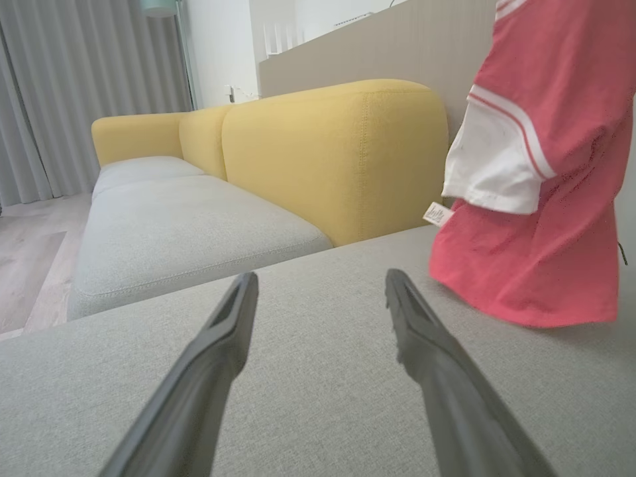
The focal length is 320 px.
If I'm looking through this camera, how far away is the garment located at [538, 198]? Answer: 34 cm
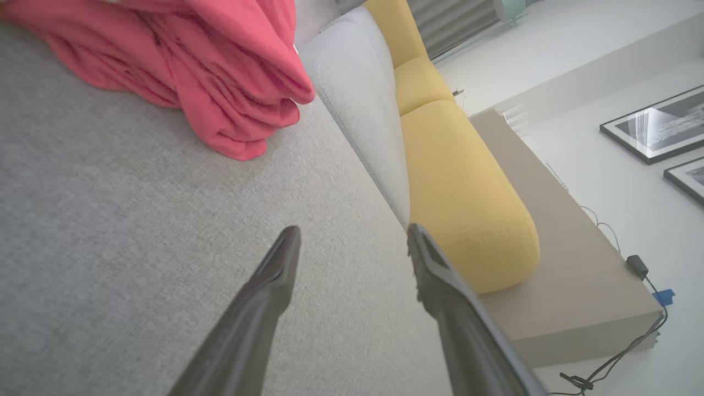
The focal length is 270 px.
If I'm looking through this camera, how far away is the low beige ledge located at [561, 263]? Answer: 90 cm
